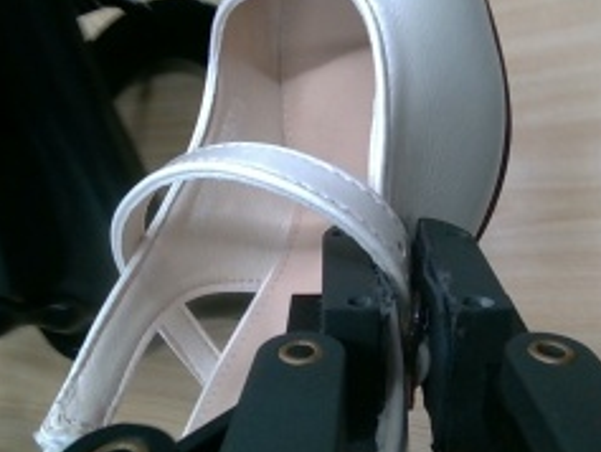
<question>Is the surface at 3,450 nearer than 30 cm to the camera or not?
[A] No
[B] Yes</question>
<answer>A</answer>
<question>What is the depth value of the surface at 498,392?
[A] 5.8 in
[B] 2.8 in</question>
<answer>B</answer>
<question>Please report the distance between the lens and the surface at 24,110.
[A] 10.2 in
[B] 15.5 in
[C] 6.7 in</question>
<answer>A</answer>
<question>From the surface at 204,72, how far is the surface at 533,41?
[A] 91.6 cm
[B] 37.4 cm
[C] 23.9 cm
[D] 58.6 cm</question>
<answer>C</answer>
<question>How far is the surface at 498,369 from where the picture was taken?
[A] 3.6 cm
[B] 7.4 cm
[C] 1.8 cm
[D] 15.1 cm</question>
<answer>B</answer>
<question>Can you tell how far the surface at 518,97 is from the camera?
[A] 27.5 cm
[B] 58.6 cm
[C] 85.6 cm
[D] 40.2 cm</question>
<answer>A</answer>
